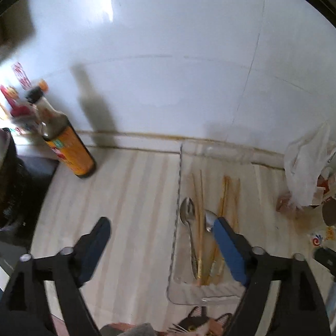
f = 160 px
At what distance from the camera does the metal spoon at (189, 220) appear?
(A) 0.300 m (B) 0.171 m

(A) 0.300 m

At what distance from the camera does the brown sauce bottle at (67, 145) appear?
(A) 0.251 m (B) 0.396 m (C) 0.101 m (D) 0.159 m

(A) 0.251 m

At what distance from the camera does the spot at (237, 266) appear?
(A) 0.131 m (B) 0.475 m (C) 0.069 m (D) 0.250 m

(C) 0.069 m

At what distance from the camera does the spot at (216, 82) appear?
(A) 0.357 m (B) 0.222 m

(B) 0.222 m

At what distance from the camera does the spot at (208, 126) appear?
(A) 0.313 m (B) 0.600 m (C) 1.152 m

(A) 0.313 m

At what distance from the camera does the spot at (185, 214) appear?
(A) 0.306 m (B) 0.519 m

(A) 0.306 m

